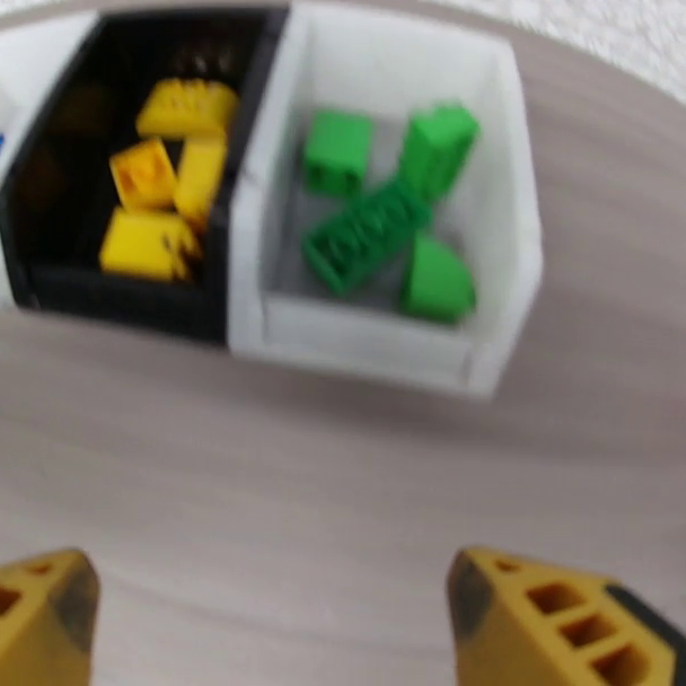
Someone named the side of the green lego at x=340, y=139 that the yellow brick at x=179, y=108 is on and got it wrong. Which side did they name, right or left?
right
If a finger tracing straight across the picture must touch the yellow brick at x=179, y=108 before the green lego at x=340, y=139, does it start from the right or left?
left
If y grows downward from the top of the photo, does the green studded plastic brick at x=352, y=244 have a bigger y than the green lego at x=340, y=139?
yes
